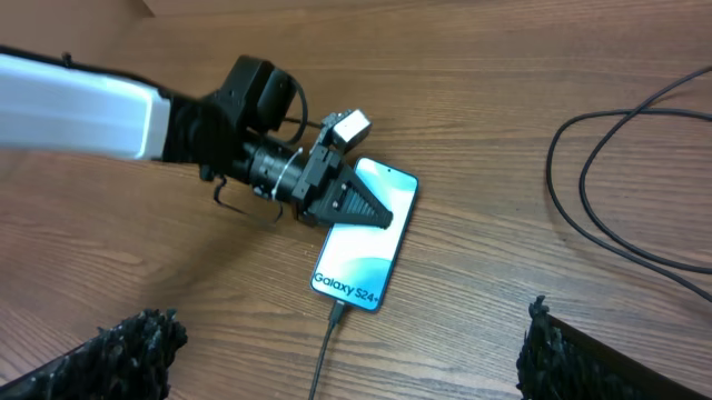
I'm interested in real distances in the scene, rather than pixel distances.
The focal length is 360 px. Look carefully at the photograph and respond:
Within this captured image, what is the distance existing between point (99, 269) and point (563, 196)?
2.026 ft

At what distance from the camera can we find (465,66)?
509 millimetres

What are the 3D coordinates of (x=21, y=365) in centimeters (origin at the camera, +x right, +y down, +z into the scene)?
(-44.0, 22.2, 47.7)

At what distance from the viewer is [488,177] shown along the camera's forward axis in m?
0.416

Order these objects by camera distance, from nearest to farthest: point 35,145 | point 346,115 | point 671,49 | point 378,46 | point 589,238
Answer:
point 35,145
point 589,238
point 346,115
point 671,49
point 378,46

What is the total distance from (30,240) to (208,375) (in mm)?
446

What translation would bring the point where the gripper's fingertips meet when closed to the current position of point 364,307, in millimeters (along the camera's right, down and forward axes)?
(12, 76, 274)

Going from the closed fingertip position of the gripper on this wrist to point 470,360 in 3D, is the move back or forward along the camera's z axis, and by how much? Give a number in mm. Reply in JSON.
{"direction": "forward", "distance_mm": 238}

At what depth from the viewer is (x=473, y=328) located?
1.131 ft

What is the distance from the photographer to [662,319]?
1.005 feet

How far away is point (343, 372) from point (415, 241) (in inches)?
6.12

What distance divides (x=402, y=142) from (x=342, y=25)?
0.980 feet

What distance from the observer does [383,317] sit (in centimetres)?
37.4

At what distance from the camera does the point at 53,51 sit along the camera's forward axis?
0.758m

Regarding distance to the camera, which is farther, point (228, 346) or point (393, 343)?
point (228, 346)

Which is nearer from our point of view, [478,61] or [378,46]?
[478,61]

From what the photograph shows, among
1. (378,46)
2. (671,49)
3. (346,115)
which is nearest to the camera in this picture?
(346,115)

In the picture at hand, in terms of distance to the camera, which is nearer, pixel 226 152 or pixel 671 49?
pixel 226 152

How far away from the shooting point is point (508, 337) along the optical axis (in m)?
0.333

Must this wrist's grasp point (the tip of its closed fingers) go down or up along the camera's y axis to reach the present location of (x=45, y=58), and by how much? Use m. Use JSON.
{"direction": "up", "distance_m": 0.127}

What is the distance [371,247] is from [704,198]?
324 mm

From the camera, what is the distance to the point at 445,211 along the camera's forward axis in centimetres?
41.0

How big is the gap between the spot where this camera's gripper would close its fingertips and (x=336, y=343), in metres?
0.303

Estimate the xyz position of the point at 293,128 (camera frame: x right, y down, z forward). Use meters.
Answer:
(-0.090, -0.106, 0.548)

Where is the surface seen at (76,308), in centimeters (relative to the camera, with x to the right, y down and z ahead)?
(-38.5, 15.4, 49.8)

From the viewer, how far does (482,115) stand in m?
0.460

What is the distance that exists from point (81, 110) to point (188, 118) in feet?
0.255
